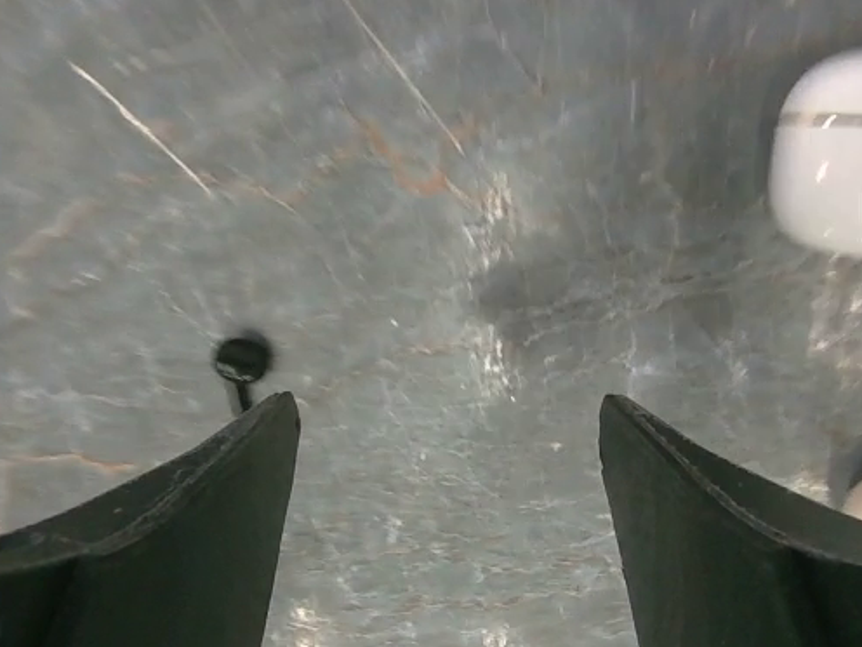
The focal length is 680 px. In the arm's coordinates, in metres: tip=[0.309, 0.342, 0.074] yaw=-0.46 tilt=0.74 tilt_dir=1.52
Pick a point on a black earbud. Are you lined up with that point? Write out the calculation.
Black earbud: pixel (242, 357)
Going straight down, the gripper lands at: (518, 347)
Offset right in the image ≈ -0.092 m
Offset up in the image ≈ -0.009 m
Image right, in the arm's axes = (cos(yaw), sin(yaw)) = (cos(-0.46), sin(-0.46)) = (0.896, -0.444)
Image up, in the arm's axes = (-sin(yaw), cos(yaw)) = (0.444, 0.896)
Move = offset right · image right + offset up · image up = -0.092 · (0.896, -0.444) + (-0.009) · (0.444, 0.896) = (-0.086, 0.033) m
New position = tip + move = (0.309, 0.342) + (-0.086, 0.033) = (0.223, 0.375) m
Distance to move = √((-0.086)² + 0.033²) = 0.092 m
Lined up (within 0.02 m)? 0.092 ≥ 0.02, so no
